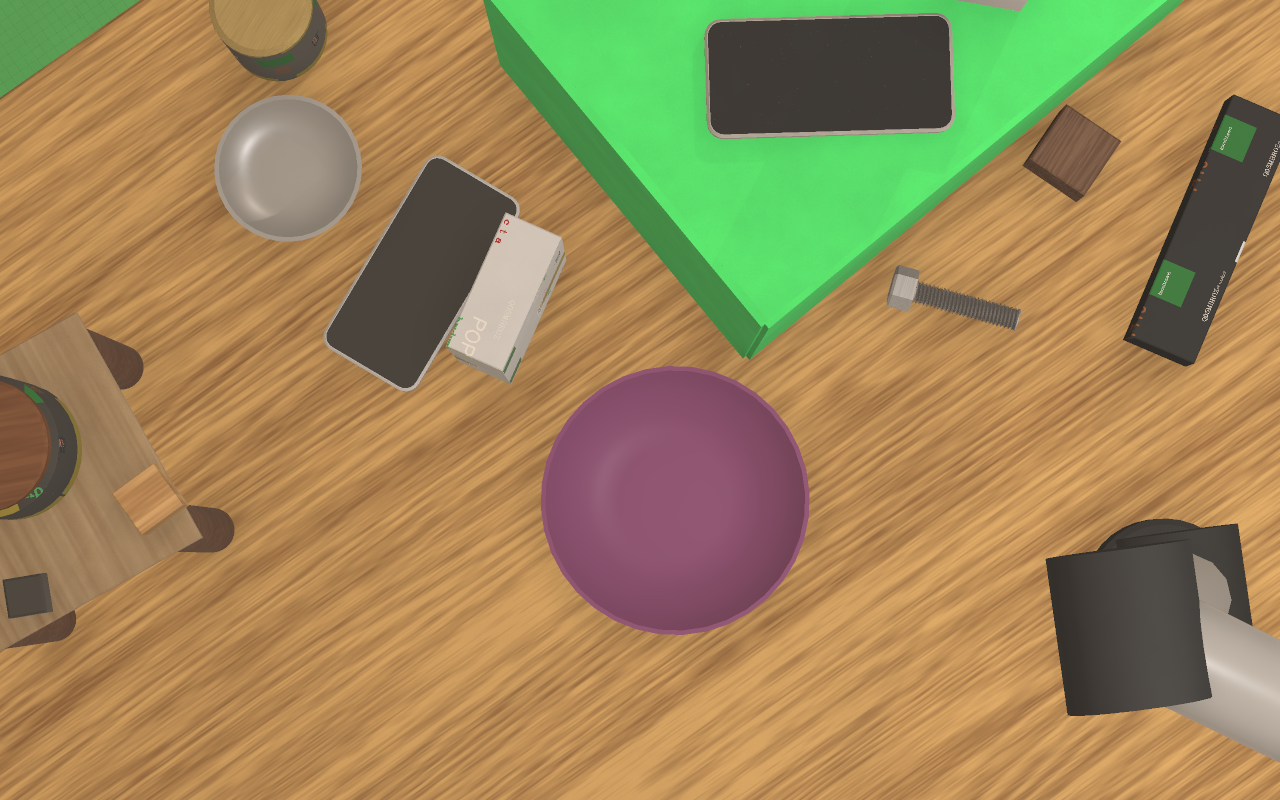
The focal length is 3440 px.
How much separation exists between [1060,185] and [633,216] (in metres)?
0.289

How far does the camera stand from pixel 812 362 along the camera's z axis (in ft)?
7.572

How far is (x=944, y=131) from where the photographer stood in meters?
1.997

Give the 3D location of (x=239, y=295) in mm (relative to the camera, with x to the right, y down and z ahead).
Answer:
(-269, -70, 2308)

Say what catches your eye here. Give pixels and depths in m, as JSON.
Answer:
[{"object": "bowl", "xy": [288, 168], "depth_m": 2.308}]

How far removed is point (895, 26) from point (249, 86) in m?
0.523

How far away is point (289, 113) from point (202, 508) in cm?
28.9

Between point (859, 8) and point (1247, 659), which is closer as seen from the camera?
point (1247, 659)

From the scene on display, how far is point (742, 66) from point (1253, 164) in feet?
1.483

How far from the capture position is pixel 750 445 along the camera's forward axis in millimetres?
2292

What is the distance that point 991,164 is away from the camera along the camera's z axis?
2.314 m

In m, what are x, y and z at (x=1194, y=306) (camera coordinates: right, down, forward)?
(0.367, -0.062, 2.272)

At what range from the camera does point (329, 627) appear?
2.298 meters

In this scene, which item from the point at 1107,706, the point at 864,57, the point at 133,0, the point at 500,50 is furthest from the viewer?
the point at 133,0

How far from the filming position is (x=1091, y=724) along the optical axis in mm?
2297

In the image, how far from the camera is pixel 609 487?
7.543 feet

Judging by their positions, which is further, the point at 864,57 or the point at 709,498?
the point at 709,498

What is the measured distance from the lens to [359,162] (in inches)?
90.27
